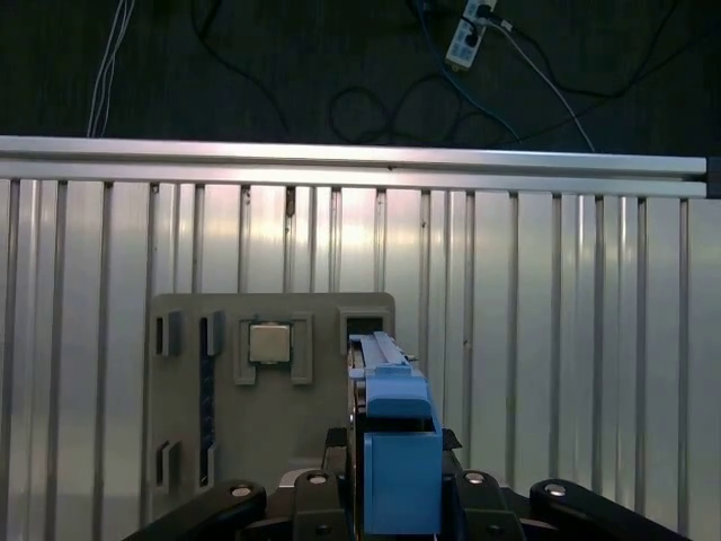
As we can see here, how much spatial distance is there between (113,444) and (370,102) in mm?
1097

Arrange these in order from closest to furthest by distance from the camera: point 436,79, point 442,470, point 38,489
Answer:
point 442,470, point 38,489, point 436,79

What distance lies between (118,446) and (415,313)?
282mm

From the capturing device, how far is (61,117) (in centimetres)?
122.1

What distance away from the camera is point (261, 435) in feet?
1.243

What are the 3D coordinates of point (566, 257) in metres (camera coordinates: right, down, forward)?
(0.187, -0.018, 0.401)

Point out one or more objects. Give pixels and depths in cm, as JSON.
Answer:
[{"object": "fixture plate", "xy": [283, 433], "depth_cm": 37.9}, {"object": "disk", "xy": [394, 445], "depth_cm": 12.0}, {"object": "small square processor chip", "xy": [268, 342], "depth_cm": 36.9}]

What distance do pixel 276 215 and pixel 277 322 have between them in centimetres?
9.4

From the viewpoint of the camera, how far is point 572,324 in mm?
399

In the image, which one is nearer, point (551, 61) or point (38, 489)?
point (38, 489)

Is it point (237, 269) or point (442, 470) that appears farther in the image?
point (237, 269)

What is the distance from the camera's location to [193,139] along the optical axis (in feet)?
4.024

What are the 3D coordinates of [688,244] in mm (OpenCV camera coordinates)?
(303, -30, 405)

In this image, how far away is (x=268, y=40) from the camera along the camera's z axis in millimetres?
1236

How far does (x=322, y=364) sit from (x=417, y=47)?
3.759 ft

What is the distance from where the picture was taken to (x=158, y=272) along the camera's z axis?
0.388 meters

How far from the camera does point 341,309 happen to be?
36.8cm

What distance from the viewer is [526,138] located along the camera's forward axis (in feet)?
4.149
